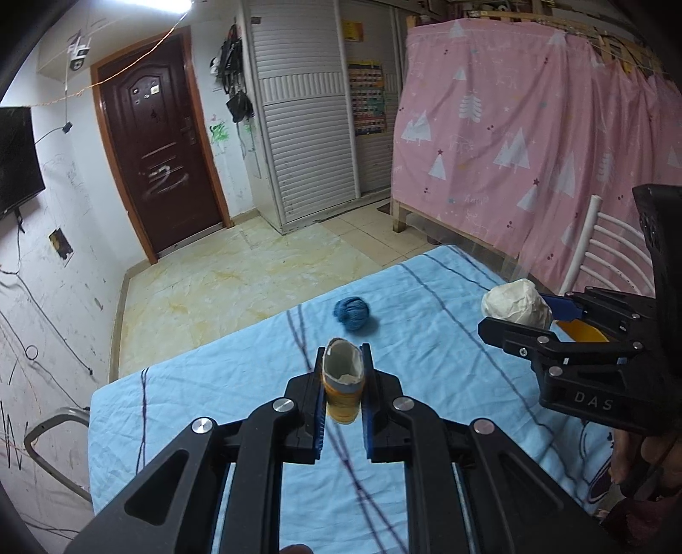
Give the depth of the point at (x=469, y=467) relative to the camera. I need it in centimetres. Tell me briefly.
The camera is 5.5 cm from the point at (x=469, y=467).
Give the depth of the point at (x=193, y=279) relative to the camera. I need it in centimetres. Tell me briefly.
The camera is 169.1 cm from the point at (x=193, y=279).
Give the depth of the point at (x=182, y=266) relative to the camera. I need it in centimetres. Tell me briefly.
The camera is 183.8 cm from the point at (x=182, y=266).
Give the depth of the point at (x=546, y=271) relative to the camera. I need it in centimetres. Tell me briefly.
The camera is 98.0 cm from the point at (x=546, y=271).
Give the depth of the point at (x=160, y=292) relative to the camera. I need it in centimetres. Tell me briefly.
The camera is 161.3 cm from the point at (x=160, y=292).
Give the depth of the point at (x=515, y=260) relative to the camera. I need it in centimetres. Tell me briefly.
The camera is 112.6 cm from the point at (x=515, y=260).
